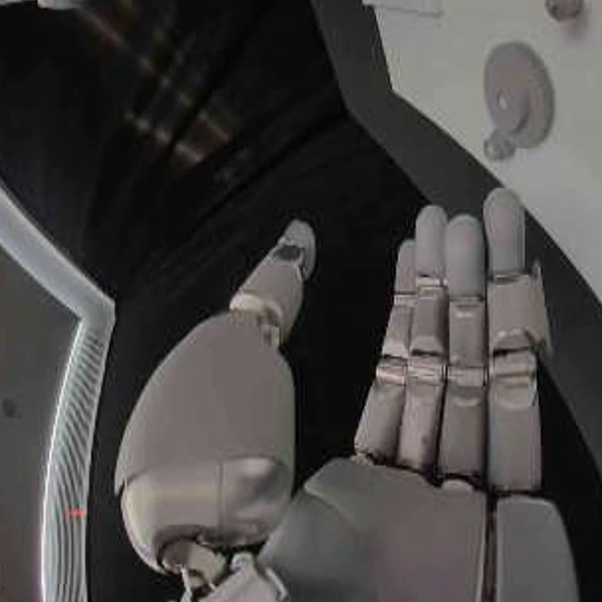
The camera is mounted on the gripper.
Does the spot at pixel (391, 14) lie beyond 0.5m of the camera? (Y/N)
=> N
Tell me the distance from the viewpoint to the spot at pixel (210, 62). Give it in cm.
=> About 78.8cm
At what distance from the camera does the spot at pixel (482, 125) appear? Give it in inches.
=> About 6.8in
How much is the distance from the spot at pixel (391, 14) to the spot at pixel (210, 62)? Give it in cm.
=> About 81.5cm
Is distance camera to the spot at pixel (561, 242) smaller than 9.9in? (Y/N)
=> Y
